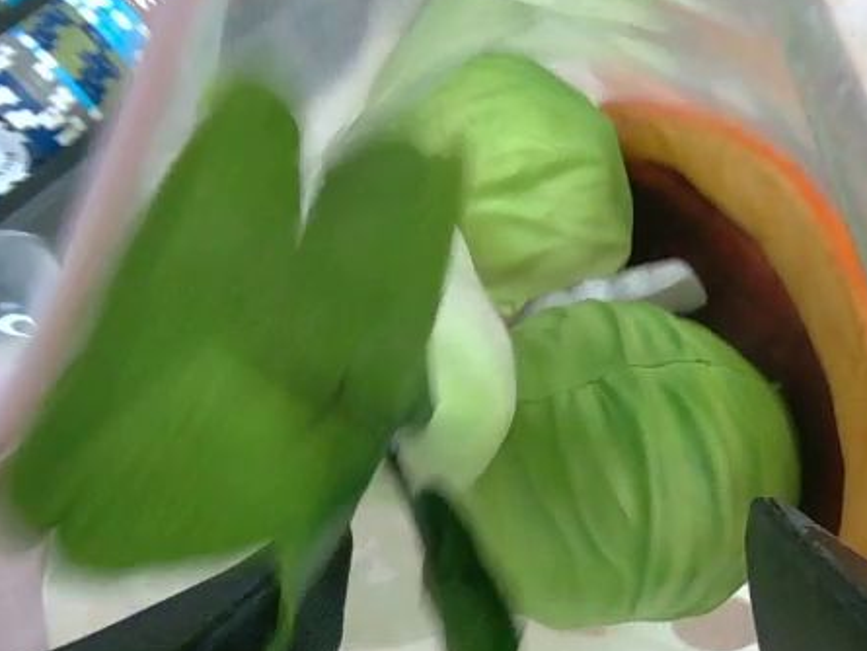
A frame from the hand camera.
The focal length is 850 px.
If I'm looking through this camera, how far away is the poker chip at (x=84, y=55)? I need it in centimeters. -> 27.2 centimeters
